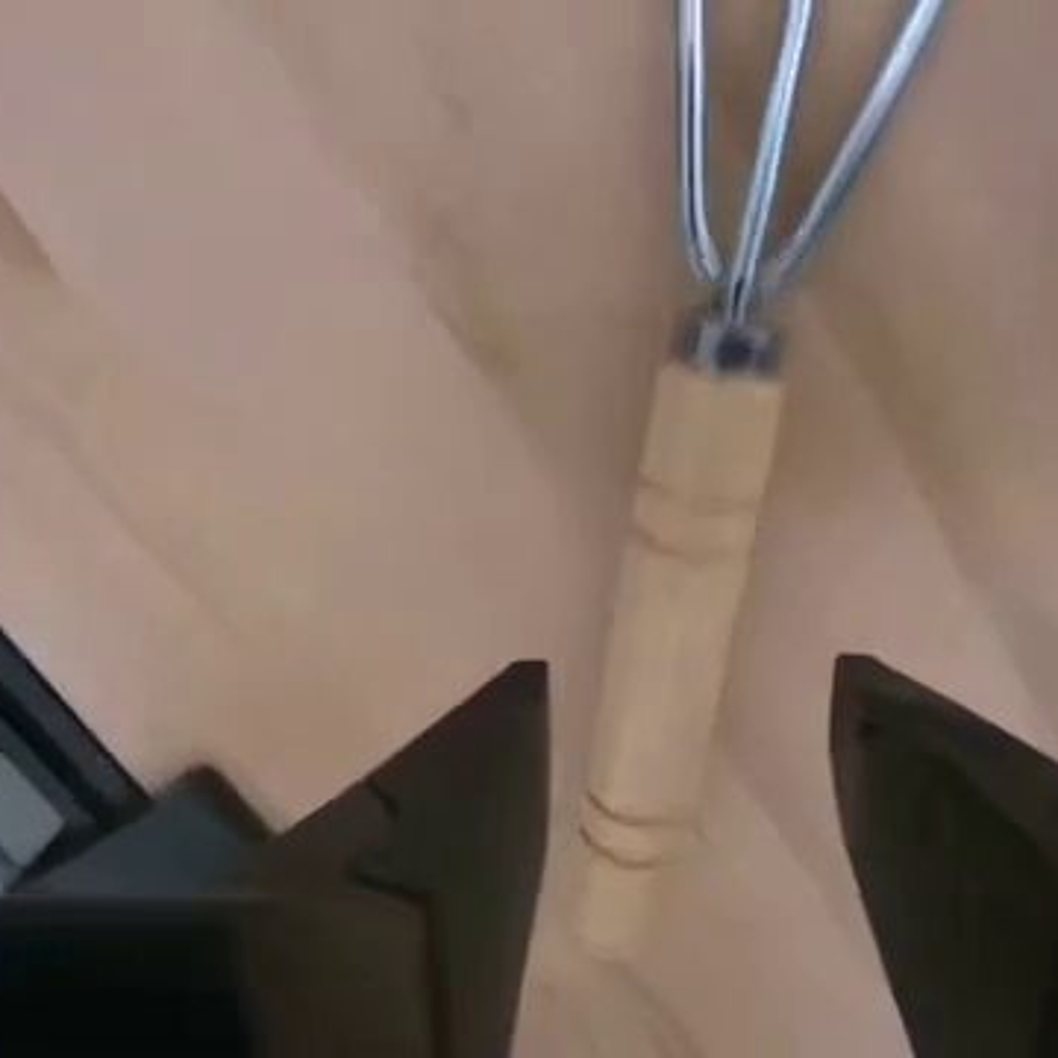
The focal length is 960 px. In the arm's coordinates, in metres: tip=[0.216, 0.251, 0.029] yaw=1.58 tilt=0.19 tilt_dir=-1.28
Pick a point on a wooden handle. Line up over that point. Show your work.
Wooden handle: at (715, 409)
Where the gripper would land: (714, 609)
Offset right in the image ≈ -0.002 m
Offset up in the image ≈ 0.027 m
Image right, in the arm's axes = (cos(yaw), sin(yaw)) = (cos(1.58), sin(1.58)) = (-0.009, 1.000)
Image up, in the arm's axes = (-sin(yaw), cos(yaw)) = (-1.000, -0.009)
Move = offset right · image right + offset up · image up = -0.002 · (-0.009, 1.000) + 0.027 · (-1.000, -0.009) = (-0.027, -0.002) m
New position = tip + move = (0.216, 0.251) + (-0.027, -0.002) = (0.189, 0.249) m
Length of the move = √((-0.027)² + (-0.002)²) = 0.027 m
Lined up already (within 0.02 m)? 0.027 ≥ 0.02, so no
